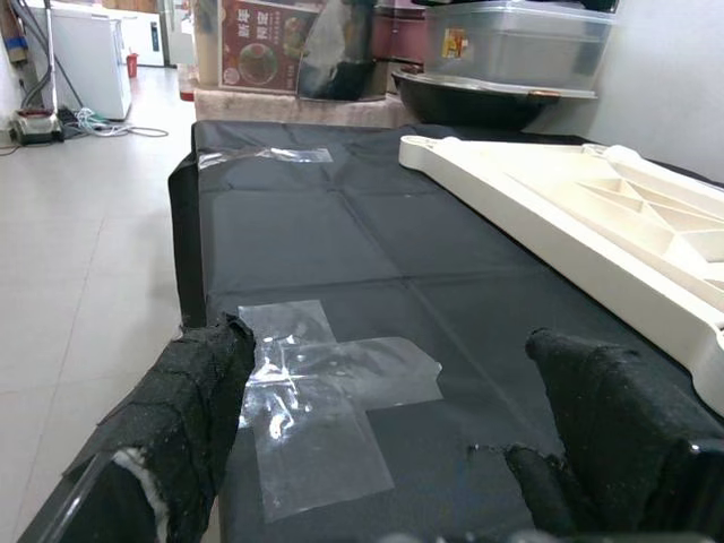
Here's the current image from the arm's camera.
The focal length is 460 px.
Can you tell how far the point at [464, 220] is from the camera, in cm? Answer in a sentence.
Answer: The z-distance from the camera to the point at [464, 220] is 50.2 cm.
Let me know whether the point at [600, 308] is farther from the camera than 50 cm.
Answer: no
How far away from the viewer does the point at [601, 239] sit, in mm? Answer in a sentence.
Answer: In camera coordinates, the point at [601, 239] has a depth of 408 mm.
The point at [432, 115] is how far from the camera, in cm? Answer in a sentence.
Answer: The estimated depth of the point at [432, 115] from the camera is 96.4 cm.
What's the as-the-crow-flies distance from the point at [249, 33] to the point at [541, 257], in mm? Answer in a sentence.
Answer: The segment joining the point at [249, 33] and the point at [541, 257] has a length of 896 mm.
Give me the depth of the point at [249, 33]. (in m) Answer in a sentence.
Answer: Along the camera's viewing axis, the point at [249, 33] is 1.028 m out.
